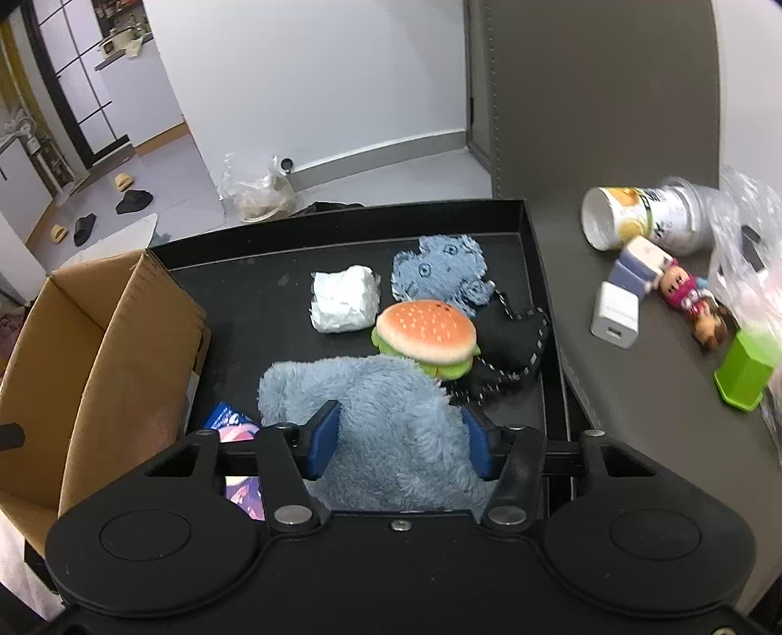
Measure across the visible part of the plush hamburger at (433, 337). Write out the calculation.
Actual size ≈ 5.6 cm
Edge pixels: (381, 312), (474, 357)
Size in pixels = √((474 - 381)² + (357 - 312)²) = 103 px
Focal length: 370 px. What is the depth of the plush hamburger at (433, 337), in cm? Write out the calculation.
Distance = focal length × actual size / size in pixels = 370 × 5.6 / 103 = 20.1 cm
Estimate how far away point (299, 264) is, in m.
0.280
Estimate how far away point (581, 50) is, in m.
0.229
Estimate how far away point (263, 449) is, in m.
0.081
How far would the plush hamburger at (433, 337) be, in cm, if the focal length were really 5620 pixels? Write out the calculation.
Distance = focal length × actual size / size in pixels = 5620 × 5.6 / 103 = 305.6 cm
